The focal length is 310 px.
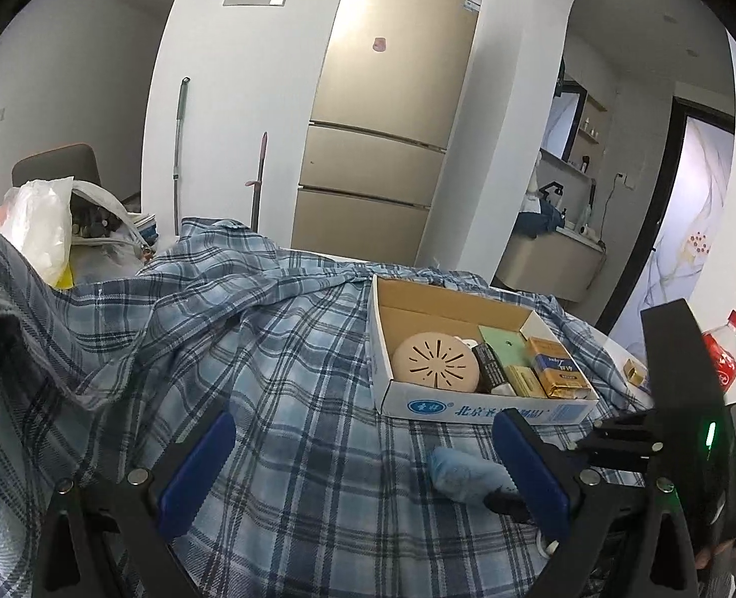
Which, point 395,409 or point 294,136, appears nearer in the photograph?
point 395,409

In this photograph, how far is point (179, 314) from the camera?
24.6cm

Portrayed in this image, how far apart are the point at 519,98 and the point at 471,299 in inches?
49.05

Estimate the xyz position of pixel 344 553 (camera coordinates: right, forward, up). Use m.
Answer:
(-0.013, 0.132, -0.144)

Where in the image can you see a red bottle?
[723,354]

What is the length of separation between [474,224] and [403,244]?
1.247 ft

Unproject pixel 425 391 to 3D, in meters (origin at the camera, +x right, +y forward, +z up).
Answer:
(0.042, 0.217, -0.068)

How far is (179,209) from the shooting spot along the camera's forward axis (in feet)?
4.72

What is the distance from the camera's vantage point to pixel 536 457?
0.07 metres

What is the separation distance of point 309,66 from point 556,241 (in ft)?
5.11

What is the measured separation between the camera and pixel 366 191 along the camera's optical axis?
44.25 inches

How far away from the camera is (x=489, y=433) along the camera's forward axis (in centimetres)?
24.1

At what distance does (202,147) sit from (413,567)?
1.76 m

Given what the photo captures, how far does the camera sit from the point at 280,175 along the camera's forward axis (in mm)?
1479

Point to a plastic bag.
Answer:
[43, 223]

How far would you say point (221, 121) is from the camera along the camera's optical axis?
4.142ft

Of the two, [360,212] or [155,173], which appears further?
[155,173]

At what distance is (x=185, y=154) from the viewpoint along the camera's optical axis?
1301 millimetres

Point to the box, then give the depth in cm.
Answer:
(466, 303), 39.3 cm

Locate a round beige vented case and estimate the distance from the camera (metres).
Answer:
[436, 366], 0.270 metres

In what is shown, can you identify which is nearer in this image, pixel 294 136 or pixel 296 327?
pixel 296 327
